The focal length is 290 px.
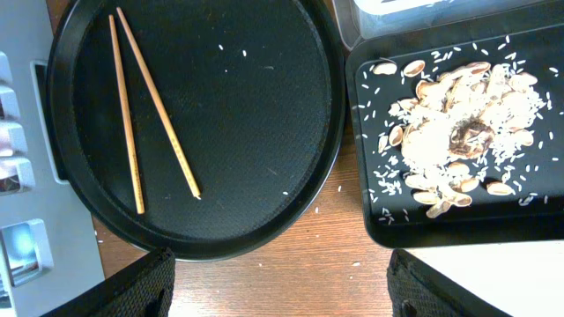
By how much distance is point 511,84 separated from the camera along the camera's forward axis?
25.5 cm

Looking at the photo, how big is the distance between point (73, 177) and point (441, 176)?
1.383ft

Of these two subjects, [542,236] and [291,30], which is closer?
[542,236]

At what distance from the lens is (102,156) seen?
364 mm

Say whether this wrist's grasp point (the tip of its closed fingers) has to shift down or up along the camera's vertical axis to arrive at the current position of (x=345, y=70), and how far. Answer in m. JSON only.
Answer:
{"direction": "up", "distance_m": 0.118}

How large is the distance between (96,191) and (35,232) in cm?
7.3

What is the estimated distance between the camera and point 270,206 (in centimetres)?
31.8

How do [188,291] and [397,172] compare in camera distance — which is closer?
[397,172]

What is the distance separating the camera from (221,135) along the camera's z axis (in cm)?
32.5

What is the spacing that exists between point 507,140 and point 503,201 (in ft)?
0.187

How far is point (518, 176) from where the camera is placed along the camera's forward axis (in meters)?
0.262

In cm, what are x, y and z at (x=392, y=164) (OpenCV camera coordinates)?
(11.3, 0.6, 28.6)

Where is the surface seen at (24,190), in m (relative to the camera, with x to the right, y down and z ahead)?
(-0.282, 0.036, 0.313)

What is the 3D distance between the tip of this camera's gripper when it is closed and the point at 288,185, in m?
0.217

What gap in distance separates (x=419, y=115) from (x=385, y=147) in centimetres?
4.3

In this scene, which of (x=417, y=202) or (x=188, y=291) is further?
(x=188, y=291)

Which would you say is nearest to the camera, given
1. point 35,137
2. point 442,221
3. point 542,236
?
point 542,236

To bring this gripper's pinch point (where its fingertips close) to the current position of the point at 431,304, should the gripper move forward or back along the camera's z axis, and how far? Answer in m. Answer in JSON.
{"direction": "back", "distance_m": 0.026}

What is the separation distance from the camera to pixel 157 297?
8.3 centimetres

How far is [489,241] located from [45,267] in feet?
1.502

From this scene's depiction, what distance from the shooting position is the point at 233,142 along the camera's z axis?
322 mm

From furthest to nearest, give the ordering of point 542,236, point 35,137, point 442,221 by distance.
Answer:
point 35,137
point 442,221
point 542,236

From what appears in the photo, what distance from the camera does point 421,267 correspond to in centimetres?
7.7

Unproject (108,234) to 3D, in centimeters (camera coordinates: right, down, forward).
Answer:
(-22.7, 10.2, 37.7)

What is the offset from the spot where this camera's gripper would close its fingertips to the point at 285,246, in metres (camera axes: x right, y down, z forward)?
(0.006, 0.065, 0.227)

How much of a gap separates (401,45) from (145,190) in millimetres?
328

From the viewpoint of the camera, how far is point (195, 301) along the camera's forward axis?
355 mm
